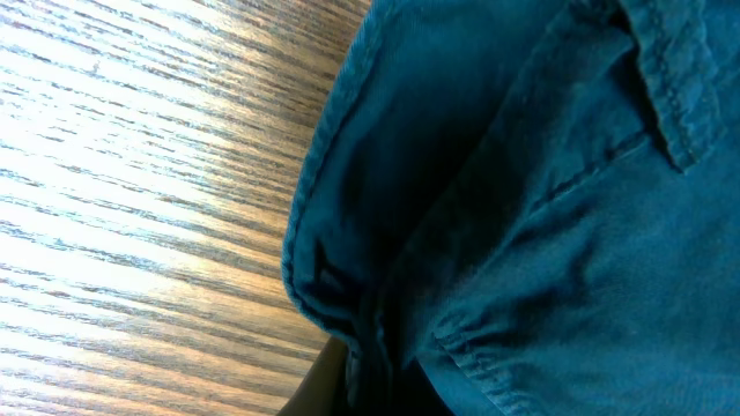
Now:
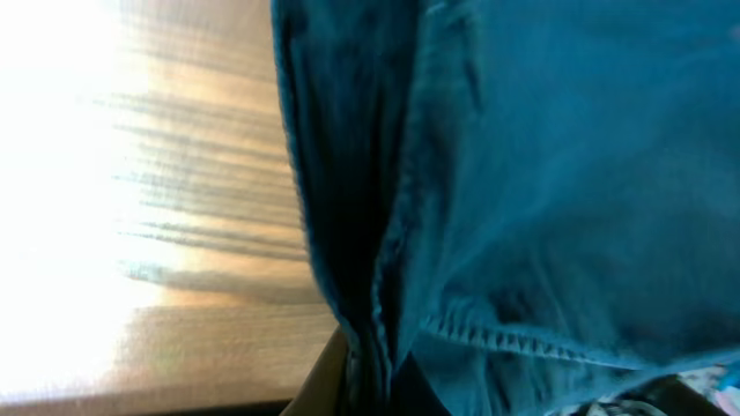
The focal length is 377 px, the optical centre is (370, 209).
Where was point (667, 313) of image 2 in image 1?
out of view
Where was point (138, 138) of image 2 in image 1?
[131, 364]
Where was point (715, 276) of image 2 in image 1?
out of view
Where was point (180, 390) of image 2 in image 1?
out of view
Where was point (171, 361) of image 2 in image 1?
out of view
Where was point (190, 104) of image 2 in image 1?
[245, 327]
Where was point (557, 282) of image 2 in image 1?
out of view
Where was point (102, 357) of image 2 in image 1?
out of view
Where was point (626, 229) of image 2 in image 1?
out of view
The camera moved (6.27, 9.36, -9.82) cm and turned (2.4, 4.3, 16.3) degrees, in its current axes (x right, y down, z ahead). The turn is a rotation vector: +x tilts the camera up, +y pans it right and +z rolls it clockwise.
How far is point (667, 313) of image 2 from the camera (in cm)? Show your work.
In image 1: out of view, so can't triangulate
Depth ≈ 28.6 cm
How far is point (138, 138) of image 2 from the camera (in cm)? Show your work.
In image 1: (131, 364)
Lens distortion: small
Without the rotation = (131, 364) rotated by (-2.4, -4.3, -16.3) degrees = (144, 461)
Disparity in y = 461 - 138 = 323 px
Pixels from centre = 461 - 209 = 252 px
Depth = (focal length · move down - pixels from centre · move ahead) / disparity = (377 · 9.36 - 252 · (-9.82)) / 323 = (3528.72 - (-2474.64)) / 323 = 6003.36 / 323 = 18.6 cm
